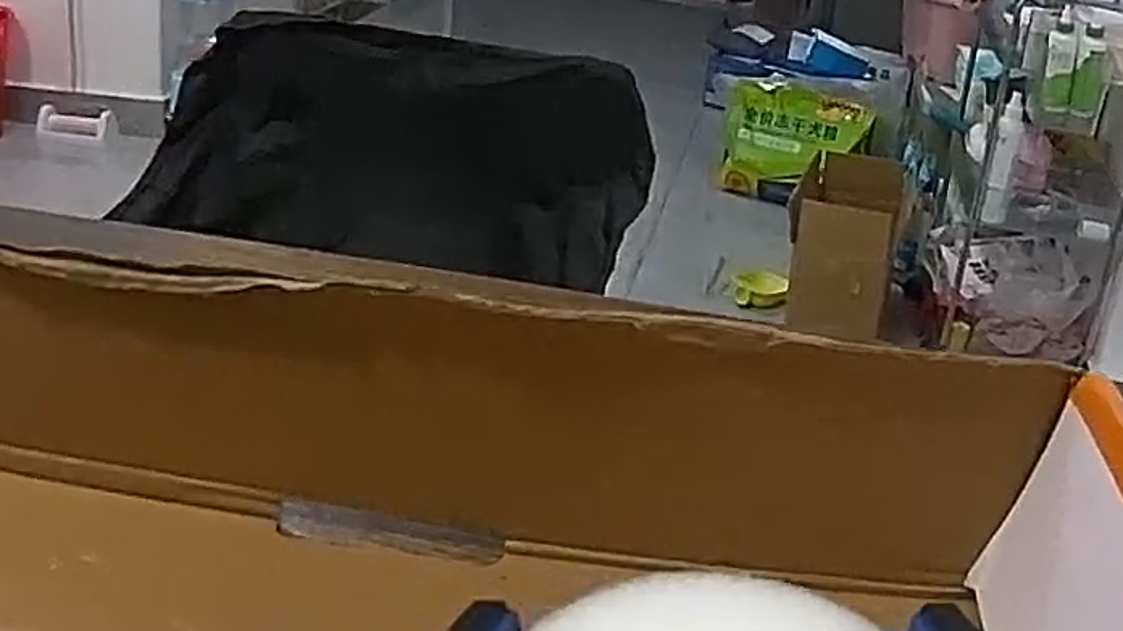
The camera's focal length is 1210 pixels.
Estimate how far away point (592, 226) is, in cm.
106.3
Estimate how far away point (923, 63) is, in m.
2.450
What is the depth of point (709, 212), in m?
2.518
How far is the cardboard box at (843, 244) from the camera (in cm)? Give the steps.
Physical size ≈ 16.4 cm
Edges: (793, 234), (891, 255)
Apparent size = √((891 − 793)² + (255 − 234)²) = 100 px
Distance from the camera = focal length × physical size / apparent size = 1210 × 16.4 / 100 = 198.4 cm
